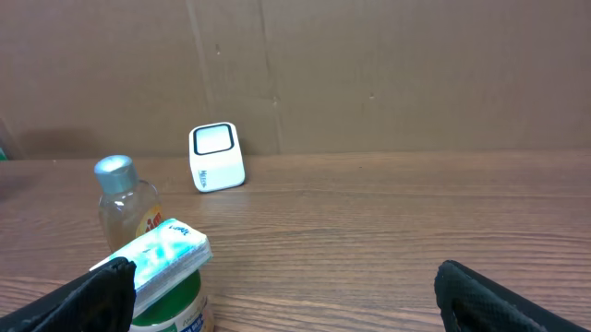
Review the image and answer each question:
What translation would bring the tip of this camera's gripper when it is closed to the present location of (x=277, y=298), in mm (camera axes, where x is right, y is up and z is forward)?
(-16, -105, 217)

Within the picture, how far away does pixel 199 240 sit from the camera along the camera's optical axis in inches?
9.41

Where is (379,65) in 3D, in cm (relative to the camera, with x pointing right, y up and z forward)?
(15.8, 17.9, 54.0)

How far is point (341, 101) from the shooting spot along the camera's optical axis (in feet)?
1.917

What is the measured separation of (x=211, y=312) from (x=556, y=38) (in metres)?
0.626

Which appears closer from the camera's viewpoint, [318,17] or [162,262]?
[162,262]

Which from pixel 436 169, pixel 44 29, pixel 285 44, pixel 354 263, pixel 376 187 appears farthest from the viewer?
pixel 44 29

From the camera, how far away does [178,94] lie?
65.3cm

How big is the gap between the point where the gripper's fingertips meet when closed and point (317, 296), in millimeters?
238

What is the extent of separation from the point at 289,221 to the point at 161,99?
43.9cm

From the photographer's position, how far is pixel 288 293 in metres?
0.315

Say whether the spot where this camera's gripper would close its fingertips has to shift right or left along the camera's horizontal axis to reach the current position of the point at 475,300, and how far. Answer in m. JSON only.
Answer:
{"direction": "right", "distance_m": 0.047}

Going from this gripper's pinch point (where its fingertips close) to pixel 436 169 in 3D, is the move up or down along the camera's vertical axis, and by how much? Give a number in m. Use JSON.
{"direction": "up", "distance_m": 0.026}

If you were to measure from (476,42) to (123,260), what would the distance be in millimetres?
586

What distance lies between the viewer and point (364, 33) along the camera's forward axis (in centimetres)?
52.3

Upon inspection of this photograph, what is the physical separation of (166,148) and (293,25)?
41.8 cm

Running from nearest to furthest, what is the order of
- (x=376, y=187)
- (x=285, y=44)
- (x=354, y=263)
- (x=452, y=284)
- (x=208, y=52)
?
(x=452, y=284)
(x=354, y=263)
(x=376, y=187)
(x=285, y=44)
(x=208, y=52)

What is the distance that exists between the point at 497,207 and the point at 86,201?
0.679m

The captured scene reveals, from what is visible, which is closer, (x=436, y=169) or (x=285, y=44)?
(x=436, y=169)

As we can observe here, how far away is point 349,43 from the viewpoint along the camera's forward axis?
1.754 ft

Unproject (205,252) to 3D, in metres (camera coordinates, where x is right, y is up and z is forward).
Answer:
(-0.071, -0.071, 0.242)

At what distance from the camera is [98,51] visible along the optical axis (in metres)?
0.649

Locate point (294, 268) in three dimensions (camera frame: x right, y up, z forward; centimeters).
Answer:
(0.2, -12.1, 34.7)

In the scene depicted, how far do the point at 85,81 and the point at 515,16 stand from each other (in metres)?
0.865

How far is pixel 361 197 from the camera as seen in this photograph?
0.466 m

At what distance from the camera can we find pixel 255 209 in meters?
0.468

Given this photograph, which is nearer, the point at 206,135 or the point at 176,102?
the point at 206,135
